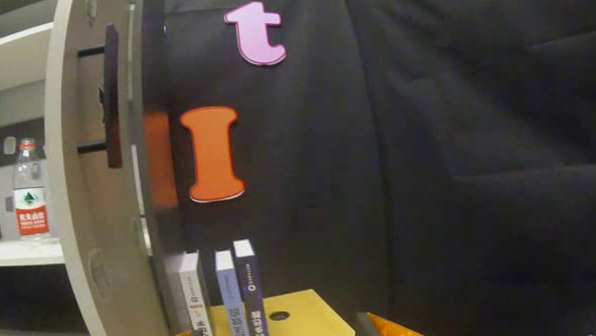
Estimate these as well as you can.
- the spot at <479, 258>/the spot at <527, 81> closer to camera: spot at <527, 81>
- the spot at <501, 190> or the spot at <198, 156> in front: spot at <501, 190>
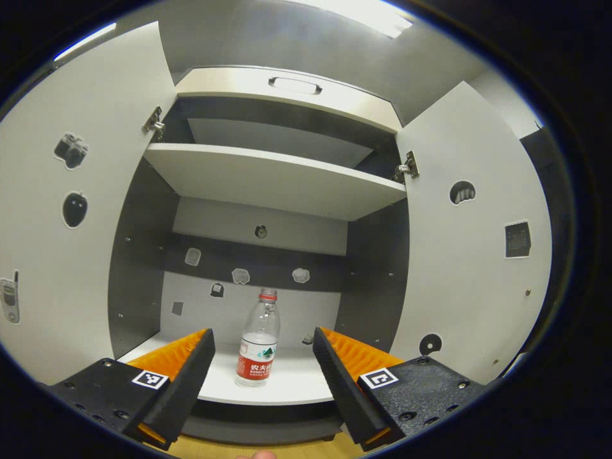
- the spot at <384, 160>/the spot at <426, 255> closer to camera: spot at <426, 255>
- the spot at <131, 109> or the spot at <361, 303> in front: spot at <131, 109>
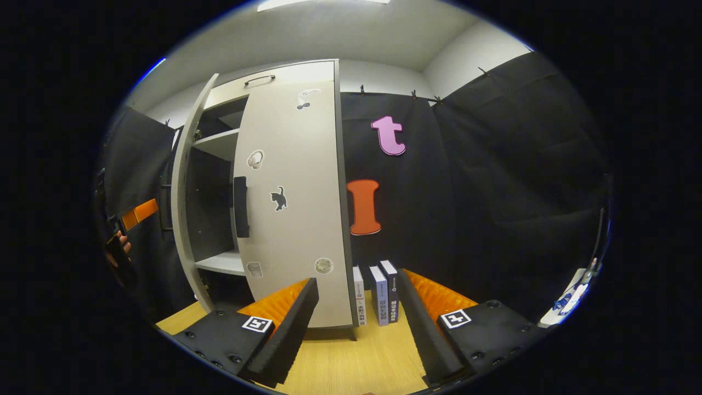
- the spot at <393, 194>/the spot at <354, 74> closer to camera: spot at <393, 194>
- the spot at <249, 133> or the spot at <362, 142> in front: spot at <249, 133>
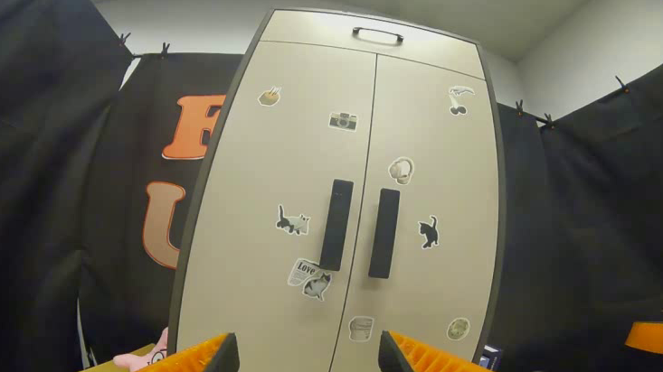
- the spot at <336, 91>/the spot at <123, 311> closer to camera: spot at <336, 91>
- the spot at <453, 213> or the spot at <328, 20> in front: spot at <453, 213>
